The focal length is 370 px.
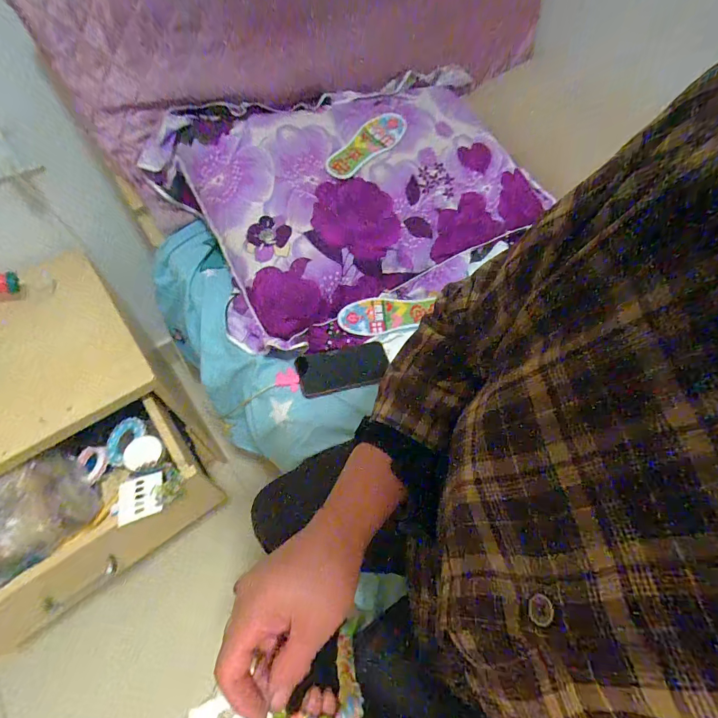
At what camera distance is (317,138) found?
69.7cm

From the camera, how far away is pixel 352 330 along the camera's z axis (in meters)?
0.674

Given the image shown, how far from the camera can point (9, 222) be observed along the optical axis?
2.094ft

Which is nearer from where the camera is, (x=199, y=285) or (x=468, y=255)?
(x=199, y=285)

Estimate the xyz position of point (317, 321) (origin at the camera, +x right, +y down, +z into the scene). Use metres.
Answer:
(-0.073, -0.066, 0.666)

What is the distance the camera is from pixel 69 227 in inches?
27.01

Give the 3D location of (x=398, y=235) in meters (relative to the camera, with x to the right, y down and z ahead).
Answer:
(0.075, -0.233, 0.706)

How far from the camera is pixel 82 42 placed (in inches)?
20.95

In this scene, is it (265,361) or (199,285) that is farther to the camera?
(199,285)

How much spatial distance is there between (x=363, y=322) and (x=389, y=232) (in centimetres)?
17.7

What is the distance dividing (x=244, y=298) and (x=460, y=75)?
35.36 inches

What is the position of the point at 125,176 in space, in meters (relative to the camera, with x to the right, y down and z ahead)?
(-0.412, -0.321, 0.658)

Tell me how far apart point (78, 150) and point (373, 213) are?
0.499 m

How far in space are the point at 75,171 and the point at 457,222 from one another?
2.292 feet

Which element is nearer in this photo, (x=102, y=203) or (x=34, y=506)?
(x=34, y=506)

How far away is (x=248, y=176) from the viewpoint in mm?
633

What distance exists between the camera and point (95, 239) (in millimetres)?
711

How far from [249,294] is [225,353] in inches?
4.47

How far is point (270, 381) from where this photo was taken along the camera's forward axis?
61.2cm

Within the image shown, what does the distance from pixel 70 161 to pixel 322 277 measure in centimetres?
46.1

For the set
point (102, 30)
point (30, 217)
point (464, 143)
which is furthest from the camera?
point (464, 143)

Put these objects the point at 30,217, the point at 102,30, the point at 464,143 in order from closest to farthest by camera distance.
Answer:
the point at 102,30, the point at 30,217, the point at 464,143

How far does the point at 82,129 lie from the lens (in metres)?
0.595
